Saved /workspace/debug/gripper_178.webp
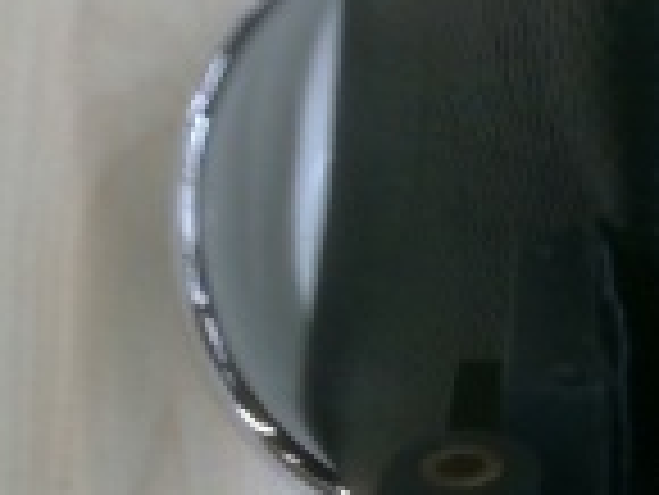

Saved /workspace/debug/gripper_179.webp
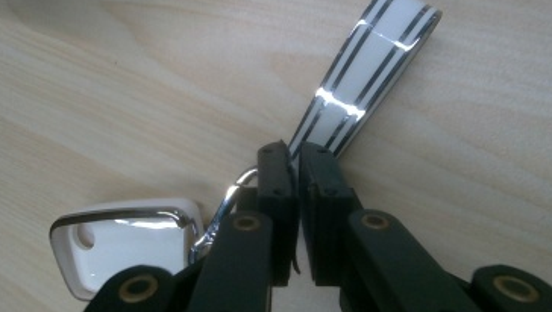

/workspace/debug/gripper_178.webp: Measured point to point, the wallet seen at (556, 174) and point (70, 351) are 17.2 cm apart.
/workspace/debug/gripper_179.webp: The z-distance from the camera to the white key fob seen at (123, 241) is 11.0 cm.
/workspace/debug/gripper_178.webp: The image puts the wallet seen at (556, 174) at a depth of 11.5 cm.
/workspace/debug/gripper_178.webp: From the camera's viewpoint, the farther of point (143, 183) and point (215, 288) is point (143, 183).
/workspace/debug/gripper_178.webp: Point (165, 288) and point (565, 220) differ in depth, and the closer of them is point (565, 220).
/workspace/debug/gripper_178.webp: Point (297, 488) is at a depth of 27.1 cm.
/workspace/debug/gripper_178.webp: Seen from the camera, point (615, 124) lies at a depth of 9.7 cm.
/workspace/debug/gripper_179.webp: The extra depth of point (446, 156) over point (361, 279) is 4.0 cm.
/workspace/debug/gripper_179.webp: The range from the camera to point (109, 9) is 14.1 cm.
